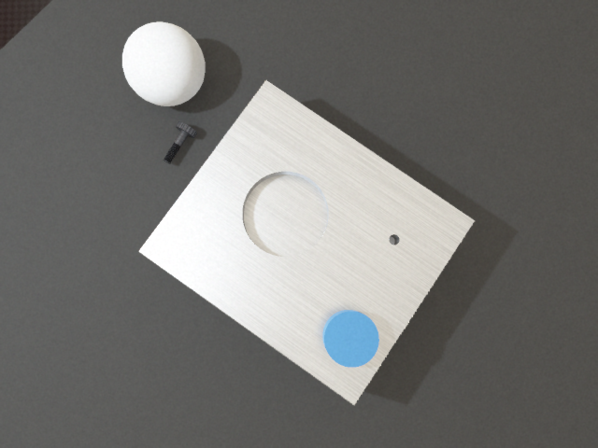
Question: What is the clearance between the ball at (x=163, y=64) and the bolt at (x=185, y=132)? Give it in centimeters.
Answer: 1.0

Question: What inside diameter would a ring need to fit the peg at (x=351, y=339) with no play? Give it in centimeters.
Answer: 3.0

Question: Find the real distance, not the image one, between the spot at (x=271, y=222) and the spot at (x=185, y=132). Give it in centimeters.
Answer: 9.4

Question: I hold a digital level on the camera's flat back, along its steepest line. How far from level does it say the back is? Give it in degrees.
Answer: 7

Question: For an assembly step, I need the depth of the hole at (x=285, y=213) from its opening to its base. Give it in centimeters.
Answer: 0.8

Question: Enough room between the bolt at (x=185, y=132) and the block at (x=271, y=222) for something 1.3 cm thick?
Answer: Yes.

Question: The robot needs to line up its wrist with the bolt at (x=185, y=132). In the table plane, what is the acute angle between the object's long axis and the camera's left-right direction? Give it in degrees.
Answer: 61

